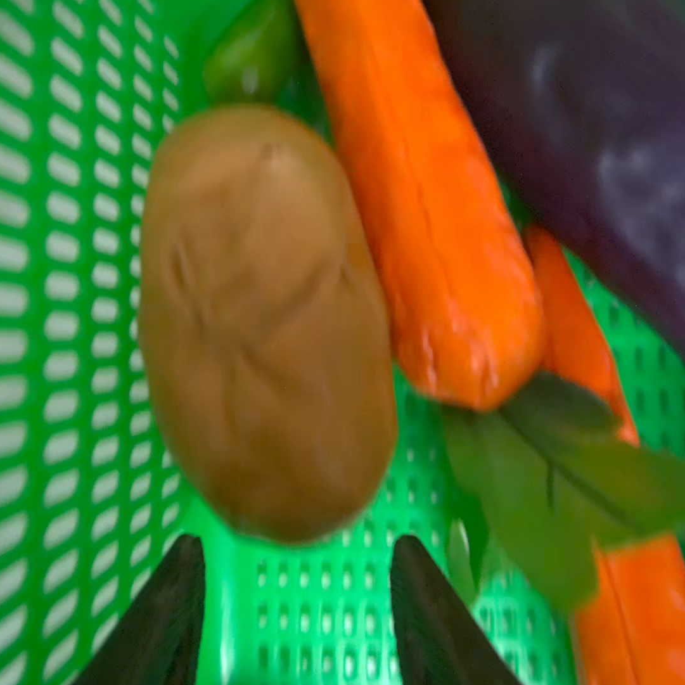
Query: To line the hand up with the purple aubergine near <667, 203>, how far left or right, and how far up or down?
(a) right 8.0 cm and down 6.8 cm (b) right 8.0 cm and up 6.8 cm (c) left 8.0 cm and up 6.8 cm (d) left 8.0 cm and down 6.8 cm
Result: b
Query: Compute the depth of the purple aubergine near <667, 203> in camera coordinates.
(a) 9.1 cm (b) 18.3 cm
Result: a
Query: Is it a move to the right to line the TCP up with the carrot near <417, 203>?
(a) No (b) Yes
Result: b
Query: How far does the hand have to reach forward to get level with the carrot near <417, 203>?
(a) 3.0 cm (b) 0.9 cm (c) 1.7 cm (d) 0.5 cm
Result: a
Query: Give the vertical distance between the gripper's pointing direction and the carrot near <417, 203> in the hand-mounted camera view.
(a) up 6.8 cm (b) down 6.8 cm
Result: a
